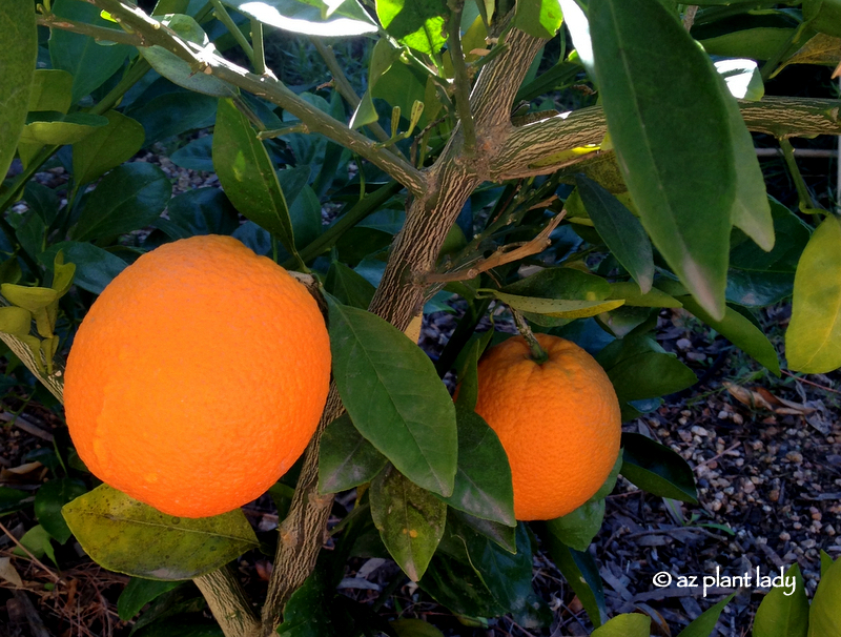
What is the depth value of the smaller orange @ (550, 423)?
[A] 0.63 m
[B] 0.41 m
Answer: B
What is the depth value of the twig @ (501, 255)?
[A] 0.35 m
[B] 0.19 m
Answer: A
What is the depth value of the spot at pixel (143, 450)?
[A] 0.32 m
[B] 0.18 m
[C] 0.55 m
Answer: A
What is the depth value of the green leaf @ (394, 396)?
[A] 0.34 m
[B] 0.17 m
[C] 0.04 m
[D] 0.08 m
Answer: A
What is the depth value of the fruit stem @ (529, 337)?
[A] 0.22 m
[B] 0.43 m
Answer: B
